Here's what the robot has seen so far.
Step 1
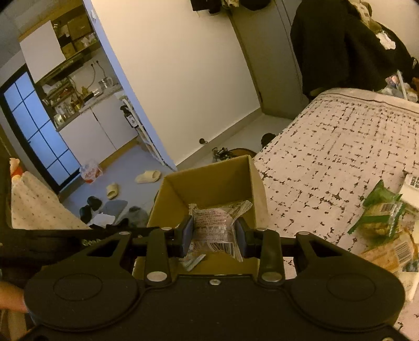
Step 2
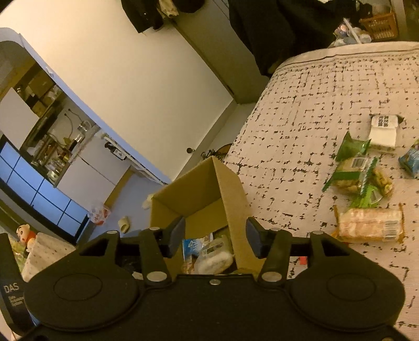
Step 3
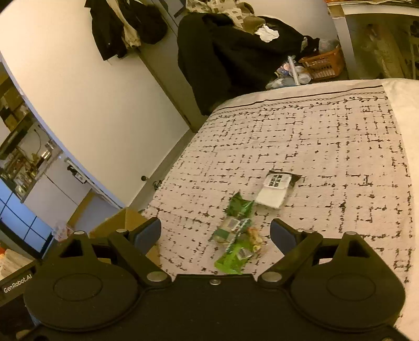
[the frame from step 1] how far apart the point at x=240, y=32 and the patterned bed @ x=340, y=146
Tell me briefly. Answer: They're about 4.4 feet apart.
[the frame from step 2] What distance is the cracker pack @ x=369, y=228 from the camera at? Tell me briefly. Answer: Maybe 0.5 feet.
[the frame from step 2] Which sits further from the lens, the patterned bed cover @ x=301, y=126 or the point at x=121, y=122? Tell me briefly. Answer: Farther: the point at x=121, y=122
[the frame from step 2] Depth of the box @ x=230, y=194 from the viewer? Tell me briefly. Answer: It's 0.9 feet away.
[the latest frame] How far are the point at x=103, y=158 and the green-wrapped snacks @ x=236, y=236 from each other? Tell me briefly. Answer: approx 4.1 feet
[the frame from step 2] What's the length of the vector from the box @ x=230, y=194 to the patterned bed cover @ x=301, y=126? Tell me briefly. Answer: Approximately 0.7 feet.
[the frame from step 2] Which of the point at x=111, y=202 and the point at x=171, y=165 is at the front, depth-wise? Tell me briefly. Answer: That's the point at x=171, y=165.
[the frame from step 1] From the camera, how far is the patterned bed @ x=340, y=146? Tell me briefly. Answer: Close to 1.2 feet.
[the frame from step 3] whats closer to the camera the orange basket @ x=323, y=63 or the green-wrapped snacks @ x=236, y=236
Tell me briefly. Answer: The green-wrapped snacks is in front.
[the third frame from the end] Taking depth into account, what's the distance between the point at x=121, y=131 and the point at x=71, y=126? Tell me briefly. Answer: Somewhere around 2.1 feet.
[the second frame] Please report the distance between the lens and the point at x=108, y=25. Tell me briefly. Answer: About 3.0 feet from the camera.
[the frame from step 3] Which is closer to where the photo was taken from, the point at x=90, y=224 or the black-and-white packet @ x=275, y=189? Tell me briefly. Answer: Should be the black-and-white packet @ x=275, y=189.
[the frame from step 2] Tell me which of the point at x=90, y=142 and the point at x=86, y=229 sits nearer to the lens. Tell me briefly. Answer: the point at x=90, y=142
